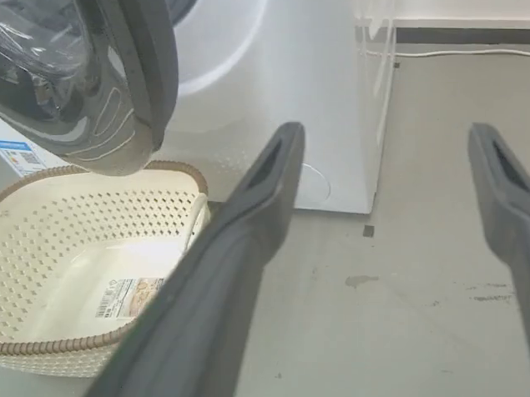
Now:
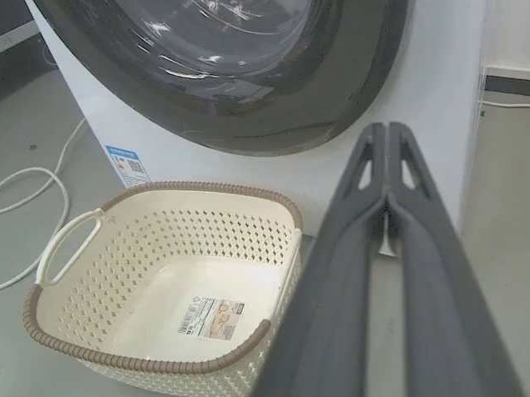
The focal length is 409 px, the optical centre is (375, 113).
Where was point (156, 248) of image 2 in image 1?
[63, 238]
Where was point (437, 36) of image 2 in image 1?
out of view
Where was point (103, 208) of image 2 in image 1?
out of view
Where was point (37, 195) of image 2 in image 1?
out of view
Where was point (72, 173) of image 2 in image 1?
out of view
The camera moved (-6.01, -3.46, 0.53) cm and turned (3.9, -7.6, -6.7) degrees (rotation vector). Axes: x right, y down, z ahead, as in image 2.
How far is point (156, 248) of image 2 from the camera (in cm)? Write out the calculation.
Same point in image 1: (63, 238)
Lens distortion: too large to triangulate
Depth by eye ~ 62.8 cm
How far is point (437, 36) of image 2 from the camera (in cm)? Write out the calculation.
Same point in image 1: out of view, so can't triangulate
Depth by eye ~ 38.2 cm
